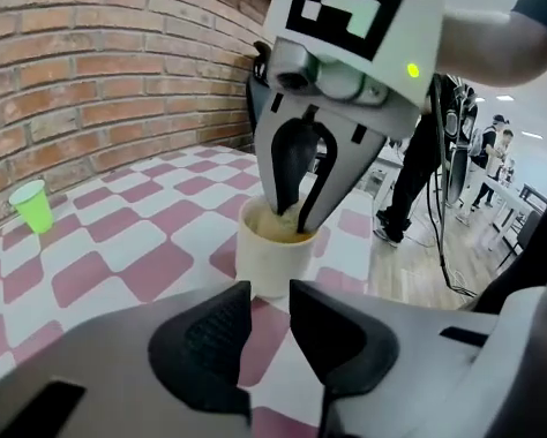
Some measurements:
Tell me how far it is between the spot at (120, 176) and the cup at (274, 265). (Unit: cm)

45.9 cm

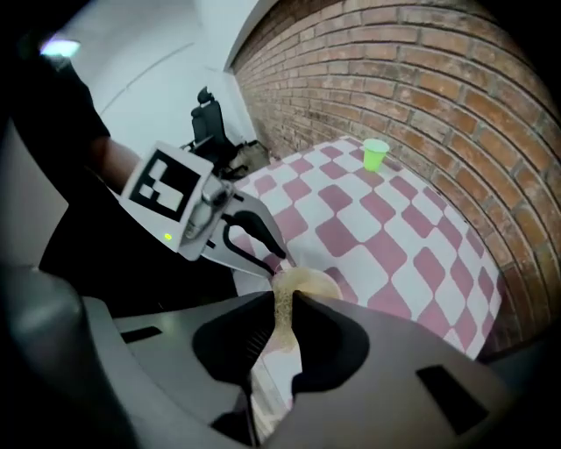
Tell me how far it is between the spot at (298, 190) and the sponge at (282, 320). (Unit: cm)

33.1 cm

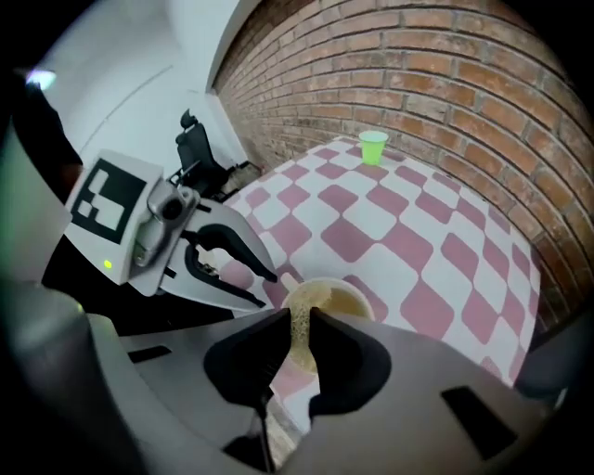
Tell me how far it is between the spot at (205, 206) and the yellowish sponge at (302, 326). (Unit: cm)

14.6 cm

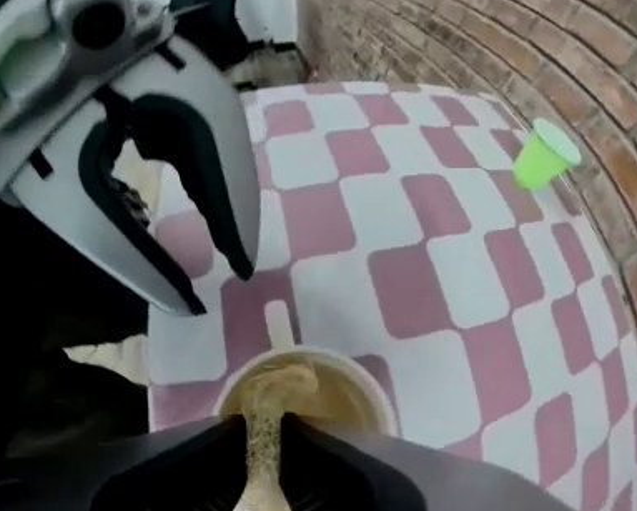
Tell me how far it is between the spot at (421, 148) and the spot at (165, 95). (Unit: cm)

32.2 cm

